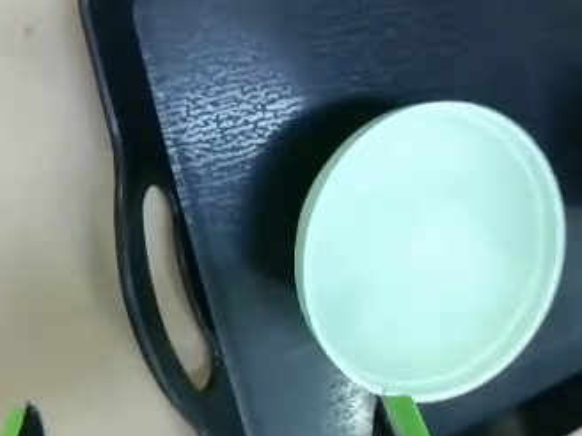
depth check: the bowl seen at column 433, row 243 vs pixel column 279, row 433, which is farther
Pixel column 279, row 433
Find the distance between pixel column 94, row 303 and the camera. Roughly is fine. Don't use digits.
Ten inches
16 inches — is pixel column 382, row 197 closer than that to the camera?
Yes
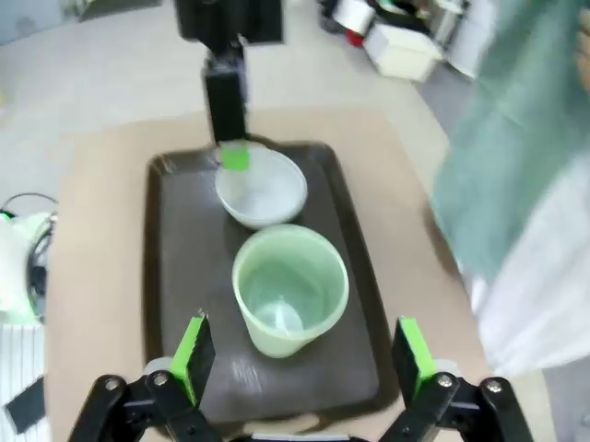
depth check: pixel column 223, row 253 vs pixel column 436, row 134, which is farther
Pixel column 436, row 134
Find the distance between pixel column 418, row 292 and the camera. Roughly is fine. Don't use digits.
Seventeen inches
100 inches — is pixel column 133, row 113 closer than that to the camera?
Yes
